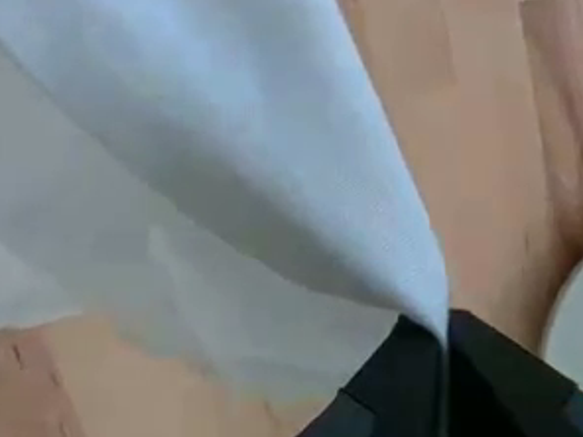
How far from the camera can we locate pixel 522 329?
1.196ft

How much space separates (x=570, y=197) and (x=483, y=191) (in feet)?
0.192

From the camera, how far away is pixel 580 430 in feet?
0.200

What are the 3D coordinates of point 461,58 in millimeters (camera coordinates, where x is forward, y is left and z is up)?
(343, -93, 88)

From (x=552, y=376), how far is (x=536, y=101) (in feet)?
1.024

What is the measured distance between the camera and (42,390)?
0.319 meters

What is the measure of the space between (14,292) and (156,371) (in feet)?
0.240

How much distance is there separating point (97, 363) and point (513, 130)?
249mm

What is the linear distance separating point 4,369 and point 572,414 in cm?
30.1

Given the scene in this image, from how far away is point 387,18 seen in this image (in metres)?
0.334

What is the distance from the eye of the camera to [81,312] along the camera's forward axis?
1.031 ft

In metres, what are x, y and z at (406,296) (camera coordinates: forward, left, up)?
(0.102, -0.019, -0.013)

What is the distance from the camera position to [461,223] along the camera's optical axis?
35.1 centimetres

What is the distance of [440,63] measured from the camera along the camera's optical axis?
1.119 ft

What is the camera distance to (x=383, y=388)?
74 millimetres

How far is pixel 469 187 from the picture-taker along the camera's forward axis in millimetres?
351

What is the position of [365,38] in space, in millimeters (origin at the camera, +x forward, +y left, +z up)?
(332, -39, 93)
